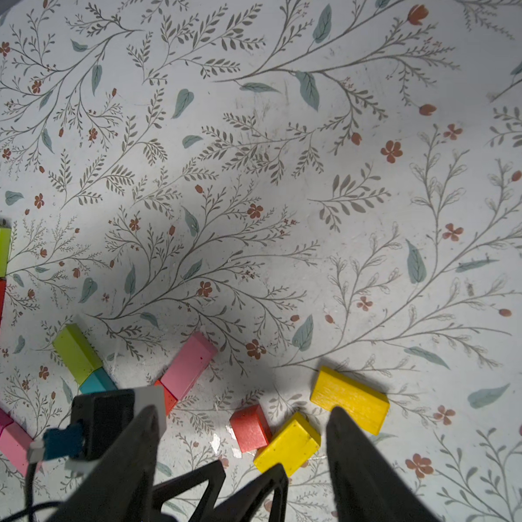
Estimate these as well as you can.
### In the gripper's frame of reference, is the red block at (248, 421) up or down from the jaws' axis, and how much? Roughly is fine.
17 centimetres down

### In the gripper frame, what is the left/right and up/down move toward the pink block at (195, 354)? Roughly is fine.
5 centimetres to the left and 12 centimetres down

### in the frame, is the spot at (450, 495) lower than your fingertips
yes

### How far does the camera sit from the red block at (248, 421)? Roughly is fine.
approx. 28 centimetres

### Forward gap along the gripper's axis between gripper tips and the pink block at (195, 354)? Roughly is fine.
approx. 16 centimetres

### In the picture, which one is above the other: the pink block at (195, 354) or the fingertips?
the pink block at (195, 354)

